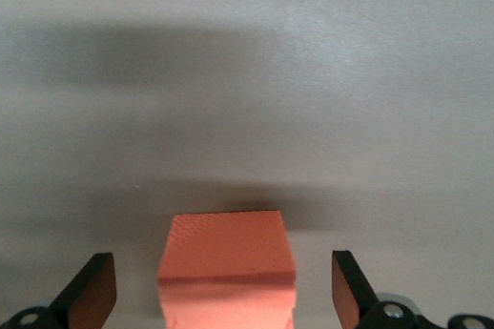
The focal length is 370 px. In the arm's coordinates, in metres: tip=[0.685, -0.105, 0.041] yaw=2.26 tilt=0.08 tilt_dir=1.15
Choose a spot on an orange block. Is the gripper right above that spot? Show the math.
Orange block: at (226, 276)
Going straight down, the gripper lands at: (224, 257)
Error right in the image ~ 0.001 m
Error up in the image ~ -0.001 m
Image right, in the arm's axes = (cos(yaw), sin(yaw)) = (cos(2.26), sin(2.26)) = (-0.636, 0.772)
Image up, in the arm's axes = (-sin(yaw), cos(yaw)) = (-0.772, -0.636)
Move = error right * image right + error up * image up = 0.001 * (-0.636, 0.772) + (-0.001) * (-0.772, -0.636) = (0.000, 0.001) m
Target = tip + move = (0.685, -0.105) + (0.000, 0.001) = (0.685, -0.104) m
Distance to move = sqrt(0.000**2 + 0.001**2) = 0.001 m
Lined up (within 0.02 m)? 0.001 < 0.02, so yes
